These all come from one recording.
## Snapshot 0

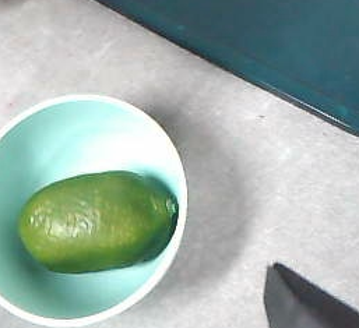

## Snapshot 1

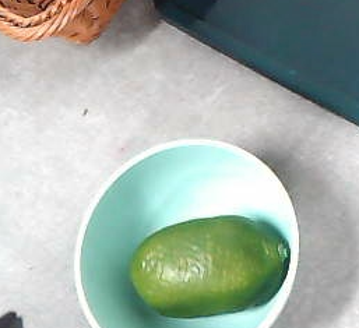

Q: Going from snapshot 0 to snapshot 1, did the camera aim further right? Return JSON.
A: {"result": "no"}
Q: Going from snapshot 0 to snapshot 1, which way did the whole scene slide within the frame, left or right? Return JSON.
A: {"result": "right"}
